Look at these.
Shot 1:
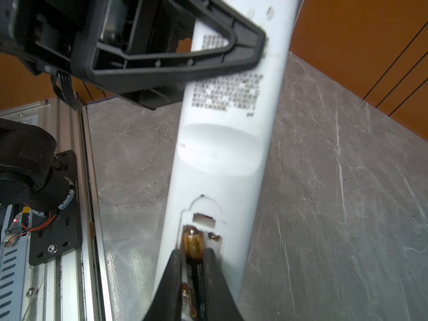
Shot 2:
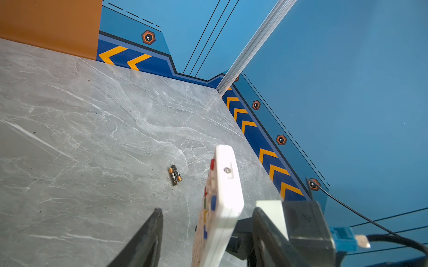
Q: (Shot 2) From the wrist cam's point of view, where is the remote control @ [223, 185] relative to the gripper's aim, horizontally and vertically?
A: right 0.01 meters and up 0.02 meters
